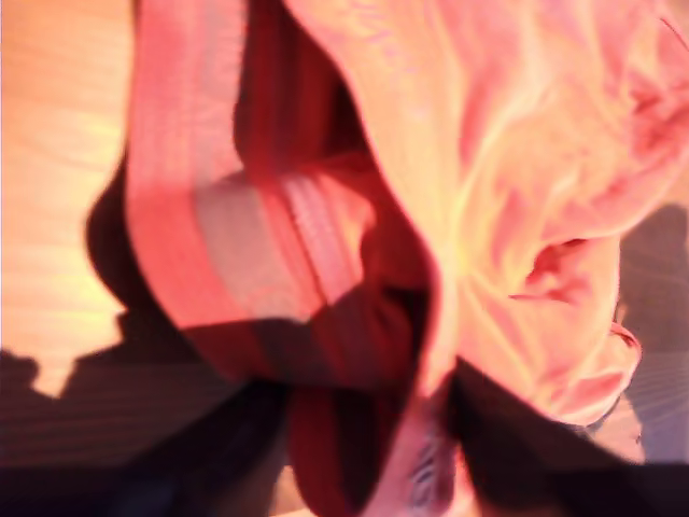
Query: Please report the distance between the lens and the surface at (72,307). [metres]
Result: About 0.106 m.
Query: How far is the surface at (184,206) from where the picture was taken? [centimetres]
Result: About 10.7 cm.
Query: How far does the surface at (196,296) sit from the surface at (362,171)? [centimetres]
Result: About 4.8 cm.
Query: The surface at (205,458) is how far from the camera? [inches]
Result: About 3.2 in.
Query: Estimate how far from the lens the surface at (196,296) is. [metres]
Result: About 0.106 m.
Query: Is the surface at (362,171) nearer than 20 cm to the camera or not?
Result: Yes.
